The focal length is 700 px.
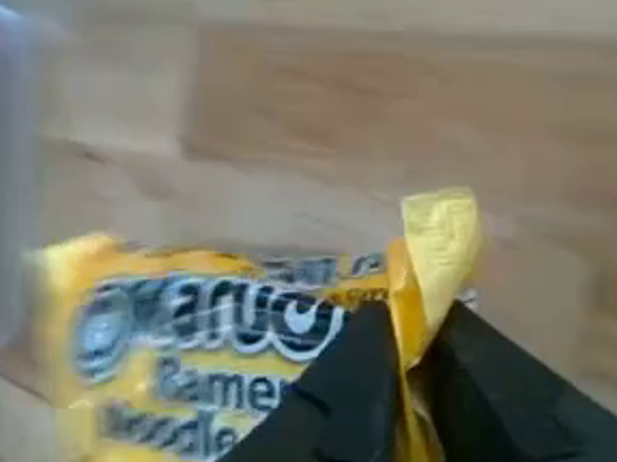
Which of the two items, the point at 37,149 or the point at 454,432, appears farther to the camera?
the point at 37,149

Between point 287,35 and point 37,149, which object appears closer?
point 287,35

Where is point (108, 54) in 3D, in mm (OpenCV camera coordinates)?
(-63, -56, 222)

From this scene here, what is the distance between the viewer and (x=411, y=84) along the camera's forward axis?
14.8 cm

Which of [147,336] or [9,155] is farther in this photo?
[9,155]

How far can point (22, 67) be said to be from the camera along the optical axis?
0.816 ft

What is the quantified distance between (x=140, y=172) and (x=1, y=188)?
2.40 inches

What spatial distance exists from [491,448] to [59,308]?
123 millimetres

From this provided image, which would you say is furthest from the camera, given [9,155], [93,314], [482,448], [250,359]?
[9,155]

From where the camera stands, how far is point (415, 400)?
0.305 ft

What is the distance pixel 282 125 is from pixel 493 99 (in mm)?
56

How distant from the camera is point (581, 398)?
0.07 metres

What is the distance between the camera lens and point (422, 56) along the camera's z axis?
146 millimetres

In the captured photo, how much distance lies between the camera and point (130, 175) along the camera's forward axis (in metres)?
0.21

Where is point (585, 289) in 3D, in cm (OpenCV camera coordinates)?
(5.0, 1.0, 12.2)

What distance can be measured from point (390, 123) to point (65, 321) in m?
0.09

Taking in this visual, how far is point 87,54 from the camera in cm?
23.0

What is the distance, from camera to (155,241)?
20.2cm

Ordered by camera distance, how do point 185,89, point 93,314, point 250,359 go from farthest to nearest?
point 185,89 → point 93,314 → point 250,359

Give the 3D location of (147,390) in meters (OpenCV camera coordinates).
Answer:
(-0.032, 0.032, 0.143)

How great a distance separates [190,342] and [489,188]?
0.216ft

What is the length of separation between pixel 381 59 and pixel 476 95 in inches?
1.01

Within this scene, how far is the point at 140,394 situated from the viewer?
0.471 ft
